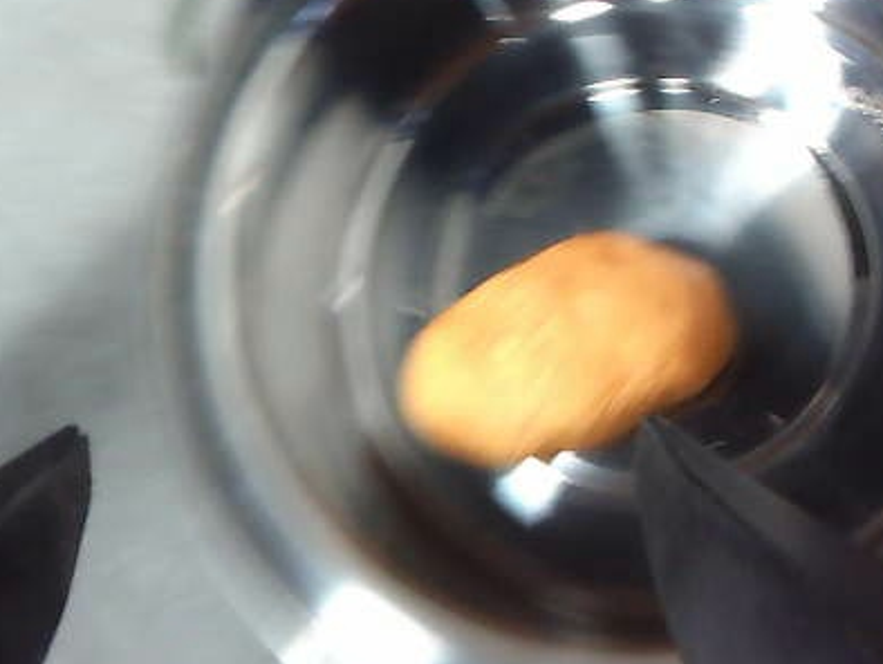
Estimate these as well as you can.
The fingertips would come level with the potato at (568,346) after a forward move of 128 millimeters.
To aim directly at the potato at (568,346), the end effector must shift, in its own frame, down.
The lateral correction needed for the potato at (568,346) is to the right.
